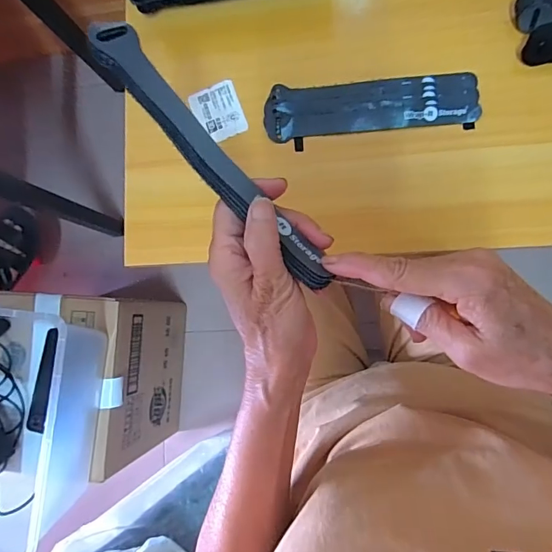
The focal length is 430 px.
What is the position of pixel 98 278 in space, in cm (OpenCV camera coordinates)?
(-43.9, 0.7, 106.9)

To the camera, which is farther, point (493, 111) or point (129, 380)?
point (129, 380)

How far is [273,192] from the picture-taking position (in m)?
0.26

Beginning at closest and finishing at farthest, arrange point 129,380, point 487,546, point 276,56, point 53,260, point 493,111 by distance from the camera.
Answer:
point 487,546 < point 493,111 < point 276,56 < point 129,380 < point 53,260

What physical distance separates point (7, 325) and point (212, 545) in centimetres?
58.6

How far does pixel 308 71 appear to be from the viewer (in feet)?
1.41

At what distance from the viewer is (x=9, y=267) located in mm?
853

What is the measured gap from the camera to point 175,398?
2.919 ft

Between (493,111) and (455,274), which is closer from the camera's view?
(455,274)

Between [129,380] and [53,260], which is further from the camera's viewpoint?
[53,260]

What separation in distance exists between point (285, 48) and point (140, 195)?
0.21 metres

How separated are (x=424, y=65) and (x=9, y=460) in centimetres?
79.1

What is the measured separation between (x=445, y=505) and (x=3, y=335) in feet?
2.34

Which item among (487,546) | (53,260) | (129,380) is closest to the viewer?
(487,546)

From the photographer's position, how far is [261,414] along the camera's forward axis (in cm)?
26.3

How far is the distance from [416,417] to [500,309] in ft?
0.50

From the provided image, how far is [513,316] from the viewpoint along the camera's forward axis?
0.21m

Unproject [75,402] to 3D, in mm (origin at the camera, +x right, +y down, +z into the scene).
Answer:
(-295, 186, 635)

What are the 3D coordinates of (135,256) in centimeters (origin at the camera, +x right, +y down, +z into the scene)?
(-14.7, -2.0, 45.1)

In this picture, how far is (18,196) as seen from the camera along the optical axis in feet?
3.04

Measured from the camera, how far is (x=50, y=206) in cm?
98.7

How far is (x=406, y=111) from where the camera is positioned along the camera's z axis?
0.41m

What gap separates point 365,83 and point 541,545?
386 mm
